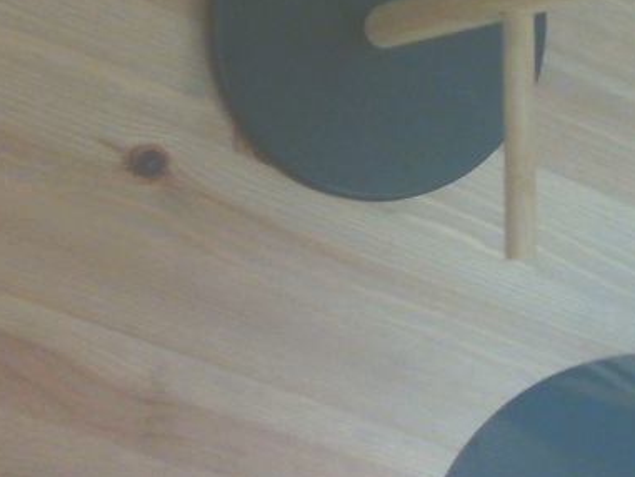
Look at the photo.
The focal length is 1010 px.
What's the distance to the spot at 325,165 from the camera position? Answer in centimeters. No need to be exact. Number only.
45
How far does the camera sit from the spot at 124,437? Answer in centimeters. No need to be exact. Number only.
45
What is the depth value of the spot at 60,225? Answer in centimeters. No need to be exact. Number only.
43
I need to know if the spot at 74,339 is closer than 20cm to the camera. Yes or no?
No.
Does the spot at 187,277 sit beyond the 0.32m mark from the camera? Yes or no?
Yes.
